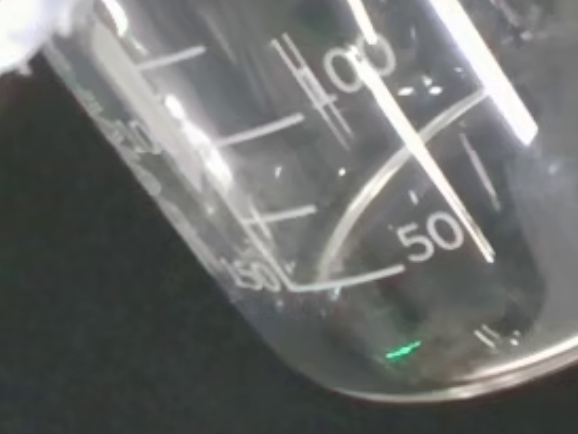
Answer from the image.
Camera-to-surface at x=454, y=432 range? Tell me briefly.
Approximately 0.320 metres.
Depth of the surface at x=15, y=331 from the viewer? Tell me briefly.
It's roughly 0.262 metres from the lens.
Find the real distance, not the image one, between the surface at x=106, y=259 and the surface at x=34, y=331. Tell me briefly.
Best guess: 0.021 metres.
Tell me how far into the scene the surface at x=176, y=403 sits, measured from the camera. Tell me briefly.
0.282 metres, roughly.
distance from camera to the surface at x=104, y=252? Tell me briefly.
Looks like 0.270 metres.
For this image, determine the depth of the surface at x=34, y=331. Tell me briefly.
I'd say 0.264 metres.
